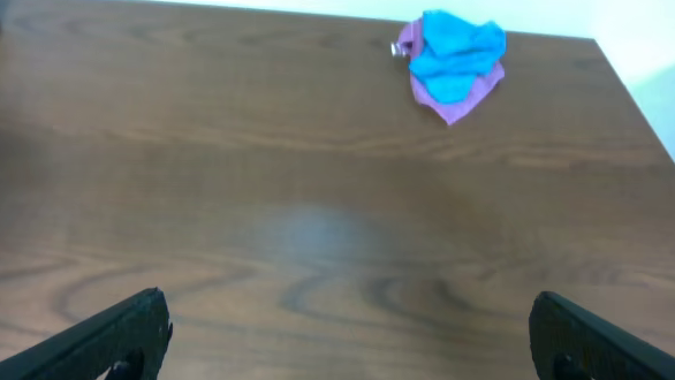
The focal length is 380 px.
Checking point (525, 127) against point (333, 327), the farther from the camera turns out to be point (525, 127).
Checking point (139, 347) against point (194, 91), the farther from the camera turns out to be point (194, 91).
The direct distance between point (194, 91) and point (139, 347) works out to 55.6 cm.
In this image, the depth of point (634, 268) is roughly 45.7 cm.
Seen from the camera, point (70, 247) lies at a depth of 42.6 cm.
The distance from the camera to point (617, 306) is 42.8 cm.
